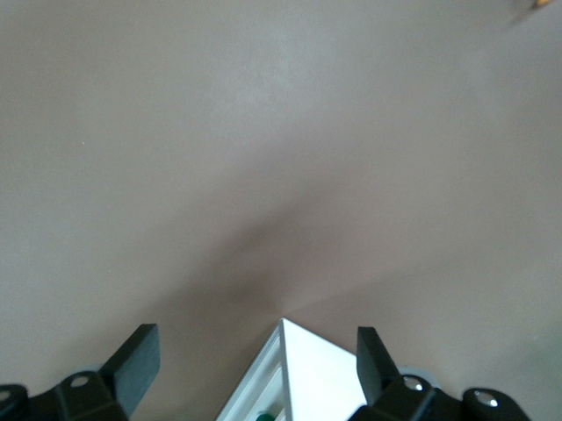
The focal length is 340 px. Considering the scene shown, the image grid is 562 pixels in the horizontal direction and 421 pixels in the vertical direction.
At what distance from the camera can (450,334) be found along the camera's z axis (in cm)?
49.5

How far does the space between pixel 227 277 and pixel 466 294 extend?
13.29 inches

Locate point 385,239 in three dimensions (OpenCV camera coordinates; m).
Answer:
(0.136, 0.037, 0.454)

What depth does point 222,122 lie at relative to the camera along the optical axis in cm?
40.7

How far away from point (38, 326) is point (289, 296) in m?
0.34

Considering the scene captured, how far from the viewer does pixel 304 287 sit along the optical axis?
46.3 cm

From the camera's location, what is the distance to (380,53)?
397 millimetres

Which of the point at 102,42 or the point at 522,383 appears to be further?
the point at 522,383

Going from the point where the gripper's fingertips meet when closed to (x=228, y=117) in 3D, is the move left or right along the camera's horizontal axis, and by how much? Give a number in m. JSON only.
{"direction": "left", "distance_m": 0.054}

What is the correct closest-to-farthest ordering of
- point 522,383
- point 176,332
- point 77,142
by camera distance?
point 77,142
point 176,332
point 522,383

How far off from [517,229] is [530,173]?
0.08 meters

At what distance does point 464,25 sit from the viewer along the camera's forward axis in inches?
15.53

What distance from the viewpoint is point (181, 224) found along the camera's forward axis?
43.4cm

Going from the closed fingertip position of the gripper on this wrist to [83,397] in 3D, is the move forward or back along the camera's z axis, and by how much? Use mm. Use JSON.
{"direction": "back", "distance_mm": 65}

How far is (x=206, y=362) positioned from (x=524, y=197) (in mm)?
493

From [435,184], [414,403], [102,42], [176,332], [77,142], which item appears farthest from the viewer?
[176,332]

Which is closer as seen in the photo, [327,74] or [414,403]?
[414,403]

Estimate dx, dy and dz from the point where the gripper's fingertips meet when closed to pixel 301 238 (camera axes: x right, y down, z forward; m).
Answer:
(0.035, -0.025, 0.283)

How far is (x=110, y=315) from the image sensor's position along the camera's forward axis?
1.504ft

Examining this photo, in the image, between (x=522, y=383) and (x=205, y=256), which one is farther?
(x=522, y=383)

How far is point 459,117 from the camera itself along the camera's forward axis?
1.379 ft

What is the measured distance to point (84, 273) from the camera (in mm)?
442

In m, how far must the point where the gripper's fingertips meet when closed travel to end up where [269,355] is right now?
0.31

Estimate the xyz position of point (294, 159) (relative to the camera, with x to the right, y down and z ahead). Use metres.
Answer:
(0.014, -0.065, 0.422)

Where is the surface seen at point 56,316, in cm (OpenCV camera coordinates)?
(-30.6, 14.1, 45.5)

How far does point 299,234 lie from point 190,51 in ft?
0.84

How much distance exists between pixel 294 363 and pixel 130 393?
0.28m
